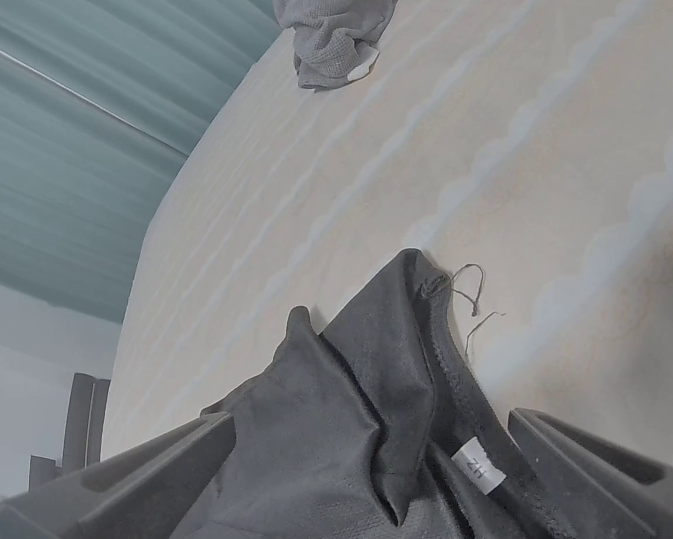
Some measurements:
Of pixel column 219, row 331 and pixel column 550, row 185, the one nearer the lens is pixel column 550, row 185.
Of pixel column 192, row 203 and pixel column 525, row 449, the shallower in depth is pixel column 525, row 449.
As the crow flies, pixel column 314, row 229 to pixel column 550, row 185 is seventeen centimetres.
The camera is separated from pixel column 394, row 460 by eleven centimetres.
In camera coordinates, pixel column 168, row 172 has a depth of one hundred fifty centimetres.
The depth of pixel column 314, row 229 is twenty-three centimetres.
